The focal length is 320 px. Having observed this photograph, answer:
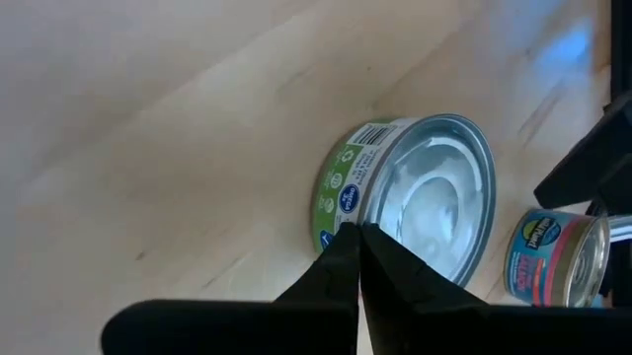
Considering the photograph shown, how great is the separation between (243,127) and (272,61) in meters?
0.024

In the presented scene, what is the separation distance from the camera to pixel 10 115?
7.1cm

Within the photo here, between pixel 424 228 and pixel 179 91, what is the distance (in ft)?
0.324

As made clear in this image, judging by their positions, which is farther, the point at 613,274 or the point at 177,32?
the point at 613,274

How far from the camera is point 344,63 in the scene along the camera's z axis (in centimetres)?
12.4

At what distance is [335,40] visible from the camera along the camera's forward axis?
119 millimetres

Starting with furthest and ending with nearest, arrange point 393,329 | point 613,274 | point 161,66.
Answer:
point 613,274, point 161,66, point 393,329

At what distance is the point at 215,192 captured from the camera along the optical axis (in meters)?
0.102

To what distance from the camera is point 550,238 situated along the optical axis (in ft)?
0.743

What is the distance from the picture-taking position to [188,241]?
0.325ft

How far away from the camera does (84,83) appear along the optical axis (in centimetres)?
7.7

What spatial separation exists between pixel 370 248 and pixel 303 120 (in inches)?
2.19

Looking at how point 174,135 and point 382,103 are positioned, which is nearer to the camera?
point 174,135

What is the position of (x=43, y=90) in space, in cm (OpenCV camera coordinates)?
(-6.4, -2.1, 7.3)

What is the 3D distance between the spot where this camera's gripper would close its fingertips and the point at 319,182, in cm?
2.6

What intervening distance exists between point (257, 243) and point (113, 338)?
0.079 metres

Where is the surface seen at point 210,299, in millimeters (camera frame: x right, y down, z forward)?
(-36, 40, 107)

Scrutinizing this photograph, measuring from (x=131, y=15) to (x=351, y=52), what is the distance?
7.5cm

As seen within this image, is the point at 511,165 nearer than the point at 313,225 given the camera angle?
No

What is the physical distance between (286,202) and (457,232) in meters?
0.076

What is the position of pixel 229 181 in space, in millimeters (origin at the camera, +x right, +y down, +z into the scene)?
(-29, 0, 104)

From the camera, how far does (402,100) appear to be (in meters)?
0.146

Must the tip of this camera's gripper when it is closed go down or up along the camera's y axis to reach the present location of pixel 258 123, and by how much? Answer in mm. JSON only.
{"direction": "up", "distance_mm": 38}

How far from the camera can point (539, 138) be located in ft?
0.813

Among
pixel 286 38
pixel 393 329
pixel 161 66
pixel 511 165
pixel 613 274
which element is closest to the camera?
pixel 393 329

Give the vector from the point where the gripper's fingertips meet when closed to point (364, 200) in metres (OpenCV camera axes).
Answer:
(0.005, -0.013, -0.006)

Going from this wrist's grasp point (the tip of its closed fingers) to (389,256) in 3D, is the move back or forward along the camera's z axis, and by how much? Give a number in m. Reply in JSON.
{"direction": "back", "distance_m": 0.032}
